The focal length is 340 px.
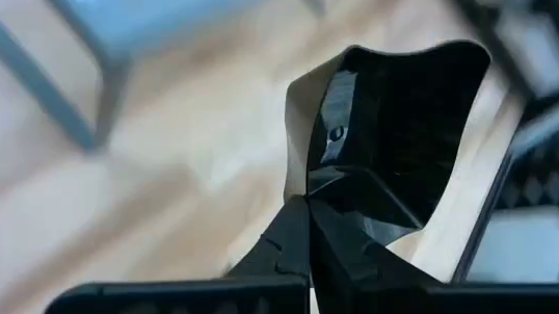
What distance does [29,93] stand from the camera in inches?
9.37

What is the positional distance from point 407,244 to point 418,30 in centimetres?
32.4

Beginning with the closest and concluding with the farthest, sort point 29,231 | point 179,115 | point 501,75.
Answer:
point 29,231, point 179,115, point 501,75

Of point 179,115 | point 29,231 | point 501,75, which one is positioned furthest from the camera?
point 501,75

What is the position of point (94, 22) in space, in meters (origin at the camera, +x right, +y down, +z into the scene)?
(-0.152, -0.110, 0.273)

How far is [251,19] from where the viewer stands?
355mm

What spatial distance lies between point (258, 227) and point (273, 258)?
0.24 m

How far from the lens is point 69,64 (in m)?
0.26

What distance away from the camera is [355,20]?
438 millimetres

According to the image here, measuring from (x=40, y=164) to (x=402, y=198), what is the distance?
0.772 ft

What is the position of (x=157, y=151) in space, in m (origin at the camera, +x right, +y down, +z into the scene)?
(-0.099, -0.005, 0.274)

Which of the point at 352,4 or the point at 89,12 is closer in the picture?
the point at 89,12

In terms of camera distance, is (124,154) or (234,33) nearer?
(124,154)

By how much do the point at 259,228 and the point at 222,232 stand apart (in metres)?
0.03

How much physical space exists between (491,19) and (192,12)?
56.4 cm

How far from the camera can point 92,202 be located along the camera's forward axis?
0.795 ft

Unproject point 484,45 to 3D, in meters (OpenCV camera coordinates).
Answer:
(0.378, -0.206, 0.611)

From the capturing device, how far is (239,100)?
0.32m

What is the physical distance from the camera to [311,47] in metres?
0.39

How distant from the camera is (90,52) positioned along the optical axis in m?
0.27

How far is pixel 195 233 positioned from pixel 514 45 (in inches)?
26.77

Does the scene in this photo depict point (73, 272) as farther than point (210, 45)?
No

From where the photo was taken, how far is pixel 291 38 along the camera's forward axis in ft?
1.23
